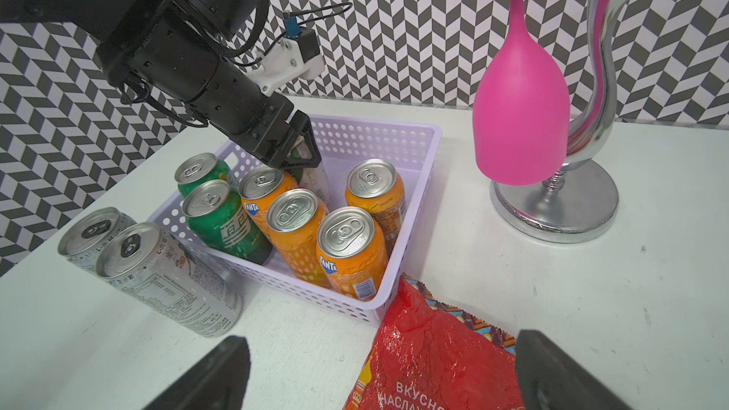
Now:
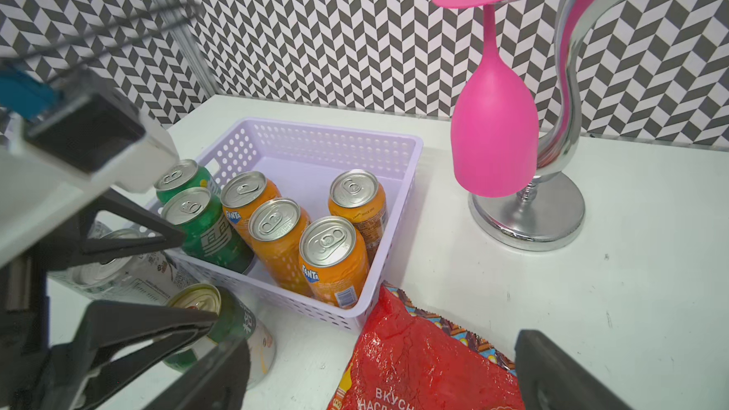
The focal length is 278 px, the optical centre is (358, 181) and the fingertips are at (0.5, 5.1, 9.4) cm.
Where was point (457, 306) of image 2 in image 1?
[480, 300]
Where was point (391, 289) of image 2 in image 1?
[411, 282]
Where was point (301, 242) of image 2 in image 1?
[318, 233]
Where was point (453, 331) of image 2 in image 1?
[477, 325]
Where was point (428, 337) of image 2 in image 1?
[450, 331]
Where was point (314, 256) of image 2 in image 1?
[332, 247]
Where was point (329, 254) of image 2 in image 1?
[347, 245]
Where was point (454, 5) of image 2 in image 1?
out of view
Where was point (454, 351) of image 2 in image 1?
[478, 346]
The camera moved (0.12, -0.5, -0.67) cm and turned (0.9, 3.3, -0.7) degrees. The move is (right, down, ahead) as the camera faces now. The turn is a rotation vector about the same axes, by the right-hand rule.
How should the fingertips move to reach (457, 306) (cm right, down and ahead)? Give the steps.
In image 1: (480, 300)
Lens distortion: small
Without the rotation = (480, 300) rotated by (-0.9, -3.3, 0.7) degrees = (461, 304)
Parallax in x = 461 - 457 = 4 px, too small to triangulate
Depth: about 31.4 cm
Right of the camera: about 11.1 cm
Down from the camera: about 13.1 cm
Offset = (right, down, depth) - fingertips = (11.1, 13.1, 31.4) - (0.5, 5.1, 9.4) = (10.6, 8.0, 22.0) cm
Between the fingers? no
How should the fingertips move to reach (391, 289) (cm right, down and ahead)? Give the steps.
In image 1: (411, 282)
Lens distortion: small
Without the rotation = (411, 282) rotated by (-0.9, -3.3, 0.7) degrees = (394, 287)
Parallax in x = 394 - 391 = 3 px, too small to triangulate
Depth: about 29.4 cm
Right of the camera: about 3.5 cm
Down from the camera: about 10.7 cm
Offset = (right, down, depth) - fingertips = (3.5, 10.7, 29.4) - (0.5, 5.1, 9.4) = (3.0, 5.6, 20.0) cm
Between the fingers? no
